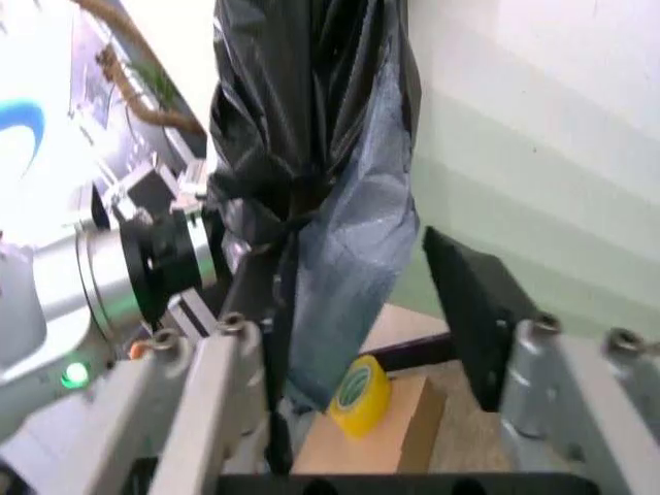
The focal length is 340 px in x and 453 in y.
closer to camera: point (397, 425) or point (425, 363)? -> point (397, 425)
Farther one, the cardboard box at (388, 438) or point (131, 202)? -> point (131, 202)
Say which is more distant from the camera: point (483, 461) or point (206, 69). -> point (206, 69)
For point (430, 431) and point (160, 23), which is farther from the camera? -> point (160, 23)
